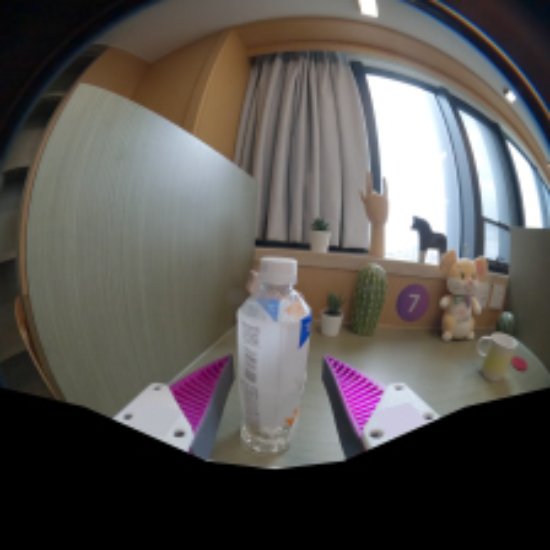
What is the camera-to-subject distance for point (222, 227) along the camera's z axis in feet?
1.414

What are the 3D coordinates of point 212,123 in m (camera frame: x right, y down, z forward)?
(-0.270, -0.642, 0.720)

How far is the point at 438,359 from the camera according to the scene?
35.4 centimetres

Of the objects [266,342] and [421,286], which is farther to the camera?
[421,286]

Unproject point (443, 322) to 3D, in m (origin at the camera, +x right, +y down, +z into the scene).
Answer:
(0.479, 0.139, 0.460)

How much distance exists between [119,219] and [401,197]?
1319mm

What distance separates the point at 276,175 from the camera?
0.802m

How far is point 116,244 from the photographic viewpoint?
0.185 meters

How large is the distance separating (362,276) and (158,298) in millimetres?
449

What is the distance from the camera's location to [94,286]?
159mm

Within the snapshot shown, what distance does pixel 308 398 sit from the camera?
0.287m

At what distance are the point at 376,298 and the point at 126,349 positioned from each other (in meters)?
0.522

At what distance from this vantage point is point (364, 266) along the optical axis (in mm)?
520

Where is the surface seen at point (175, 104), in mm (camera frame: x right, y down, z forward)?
(-435, -738, 620)

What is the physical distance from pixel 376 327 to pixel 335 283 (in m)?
0.186

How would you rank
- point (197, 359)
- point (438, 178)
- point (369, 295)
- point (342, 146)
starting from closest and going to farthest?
point (197, 359) → point (369, 295) → point (342, 146) → point (438, 178)

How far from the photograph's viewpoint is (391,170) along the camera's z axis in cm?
103.2

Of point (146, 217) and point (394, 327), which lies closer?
point (146, 217)

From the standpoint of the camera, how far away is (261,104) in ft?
2.771

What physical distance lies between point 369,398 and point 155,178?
309 mm

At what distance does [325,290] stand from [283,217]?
1.237 feet

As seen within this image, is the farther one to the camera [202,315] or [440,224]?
[440,224]

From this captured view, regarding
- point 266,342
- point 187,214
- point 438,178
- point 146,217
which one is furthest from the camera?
point 438,178
